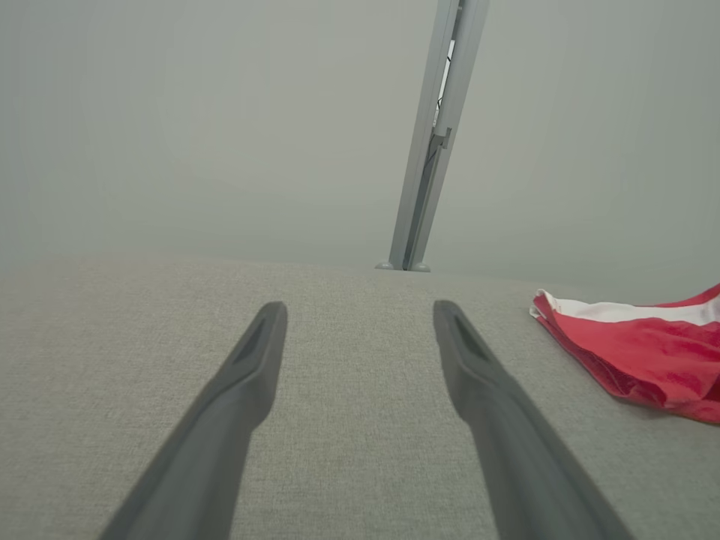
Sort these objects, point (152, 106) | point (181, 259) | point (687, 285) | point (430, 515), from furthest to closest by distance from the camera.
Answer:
1. point (687, 285)
2. point (152, 106)
3. point (181, 259)
4. point (430, 515)

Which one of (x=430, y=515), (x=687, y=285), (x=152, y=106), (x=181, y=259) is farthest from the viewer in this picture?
(x=687, y=285)

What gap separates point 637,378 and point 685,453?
0.052 metres

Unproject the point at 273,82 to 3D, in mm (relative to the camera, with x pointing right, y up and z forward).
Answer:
(-131, 281, 548)

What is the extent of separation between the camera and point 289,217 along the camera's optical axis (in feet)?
2.153

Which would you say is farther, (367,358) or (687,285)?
(687,285)

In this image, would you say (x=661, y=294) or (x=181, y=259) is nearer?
(x=181, y=259)

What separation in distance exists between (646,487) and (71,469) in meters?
0.316

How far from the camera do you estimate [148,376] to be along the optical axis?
24.5 cm

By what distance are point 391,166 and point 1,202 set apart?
2.201ft

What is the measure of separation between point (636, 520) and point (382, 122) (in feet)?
1.802

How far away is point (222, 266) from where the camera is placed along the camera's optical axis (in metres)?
0.399

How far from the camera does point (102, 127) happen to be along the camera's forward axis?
56.8cm

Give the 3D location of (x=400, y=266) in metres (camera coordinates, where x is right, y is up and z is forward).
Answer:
(0.076, 0.006, 0.724)

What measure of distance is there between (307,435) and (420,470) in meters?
0.066

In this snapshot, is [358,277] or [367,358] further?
[358,277]

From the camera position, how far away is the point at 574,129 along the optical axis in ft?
2.006

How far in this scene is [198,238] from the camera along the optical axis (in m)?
0.668

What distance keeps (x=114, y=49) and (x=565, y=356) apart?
68.4 cm

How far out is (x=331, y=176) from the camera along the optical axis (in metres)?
0.623

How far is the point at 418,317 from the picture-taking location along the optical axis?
0.341m

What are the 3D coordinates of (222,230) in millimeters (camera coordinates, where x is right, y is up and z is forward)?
(-248, 70, 663)

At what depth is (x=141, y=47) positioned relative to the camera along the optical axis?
1.686 feet
